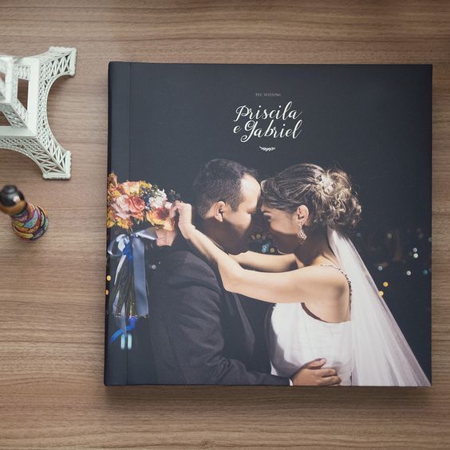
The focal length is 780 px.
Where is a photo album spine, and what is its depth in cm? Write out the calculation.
Pixel: (120, 169)
Endpoints: (108, 384), (118, 64)
Size in pixels = √((118 − 108)² + (384 − 64)²) = 320 px
Physical size ≈ 29.7 cm
Distance = focal length × physical size ÷ size in pixels = 780 × 29.7 ÷ 320 = 72.4 cm
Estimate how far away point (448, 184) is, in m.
0.739
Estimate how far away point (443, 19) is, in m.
0.748
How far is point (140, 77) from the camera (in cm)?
72.7
